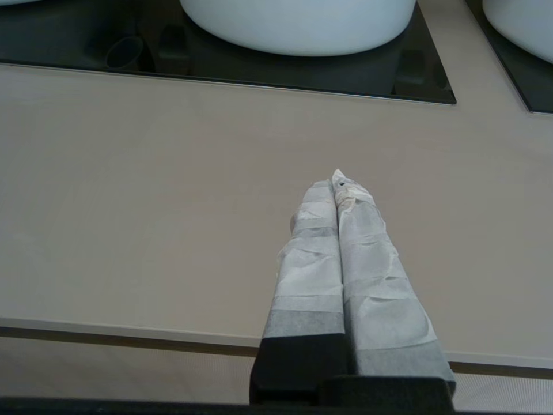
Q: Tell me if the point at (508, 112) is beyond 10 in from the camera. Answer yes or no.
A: yes
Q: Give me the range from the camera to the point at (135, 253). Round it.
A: roughly 11 in
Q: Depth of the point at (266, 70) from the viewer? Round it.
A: roughly 16 in
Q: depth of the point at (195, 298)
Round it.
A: roughly 10 in
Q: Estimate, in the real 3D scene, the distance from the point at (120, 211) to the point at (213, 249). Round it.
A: roughly 3 in
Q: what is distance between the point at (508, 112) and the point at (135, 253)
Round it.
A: roughly 15 in
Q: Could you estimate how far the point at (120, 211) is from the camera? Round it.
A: roughly 11 in
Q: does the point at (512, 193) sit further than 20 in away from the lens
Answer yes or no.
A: no
